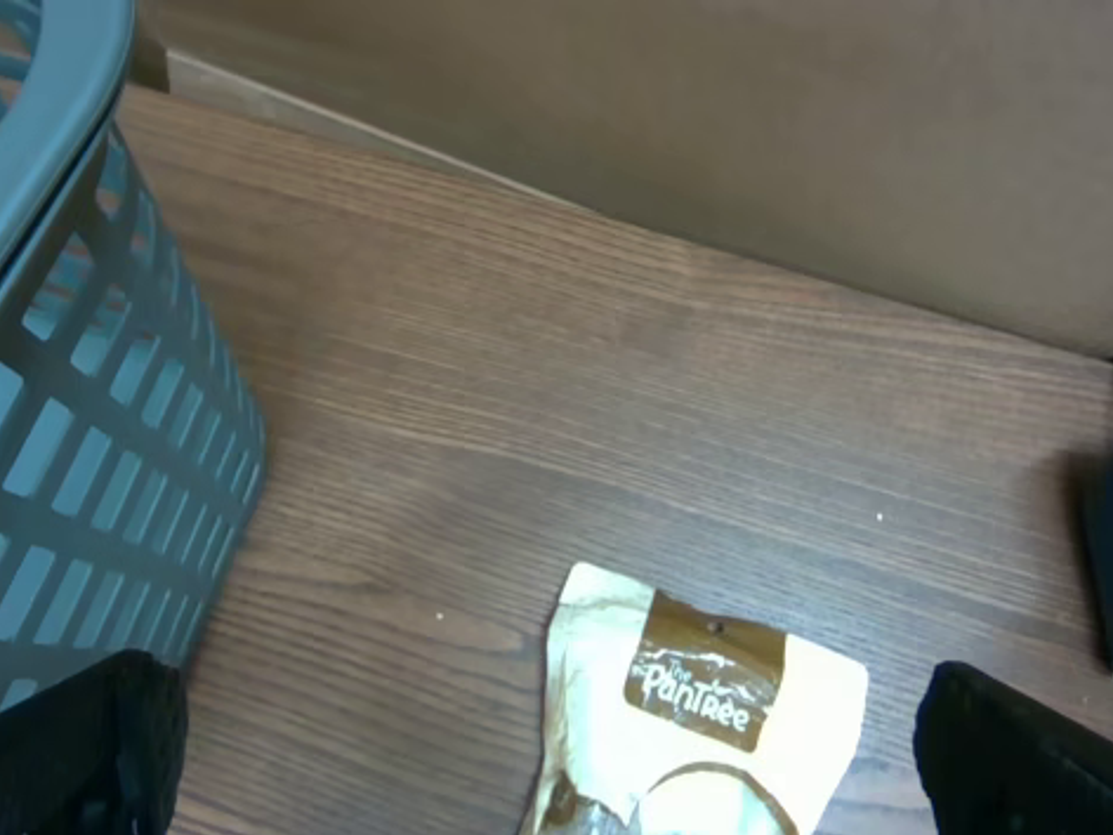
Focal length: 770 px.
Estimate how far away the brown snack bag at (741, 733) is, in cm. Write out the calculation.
Physical span ≈ 14.8 cm
Edge pixels: (545, 705), (853, 749)
Span in pixels = √((853 − 545)² + (749 − 705)²) = 311 px
Depth = focal length × physical span ÷ span in pixels = 770 × 14.8 ÷ 311 = 36.6 cm
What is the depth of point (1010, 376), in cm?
44.6
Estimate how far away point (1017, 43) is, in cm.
31.3
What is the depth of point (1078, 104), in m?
0.324
